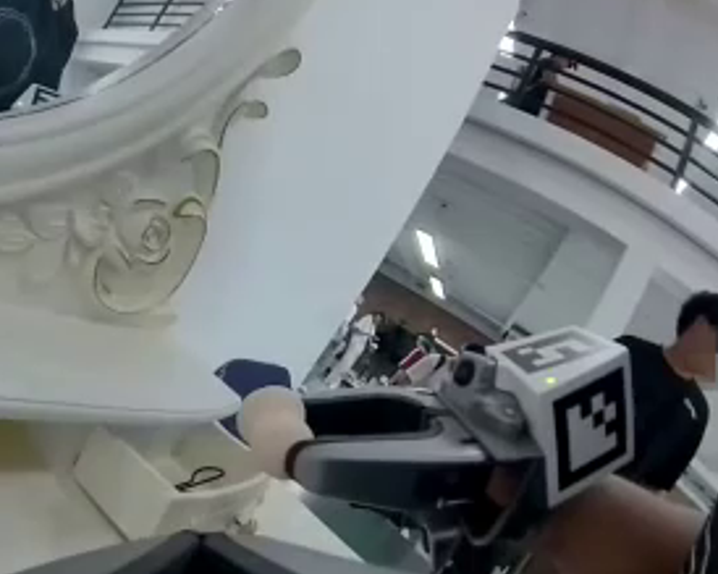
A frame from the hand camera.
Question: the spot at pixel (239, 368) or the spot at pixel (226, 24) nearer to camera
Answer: the spot at pixel (226, 24)

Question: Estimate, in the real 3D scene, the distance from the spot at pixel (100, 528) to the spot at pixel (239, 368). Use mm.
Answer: 485 millimeters

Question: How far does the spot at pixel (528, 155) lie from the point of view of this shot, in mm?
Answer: 3044 millimeters

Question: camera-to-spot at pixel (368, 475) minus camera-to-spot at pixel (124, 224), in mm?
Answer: -95 millimeters

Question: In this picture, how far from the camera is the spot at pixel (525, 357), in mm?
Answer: 247 millimeters

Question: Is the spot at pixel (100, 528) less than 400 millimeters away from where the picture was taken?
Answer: yes

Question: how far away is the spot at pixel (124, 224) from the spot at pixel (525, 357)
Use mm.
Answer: 302 millimeters

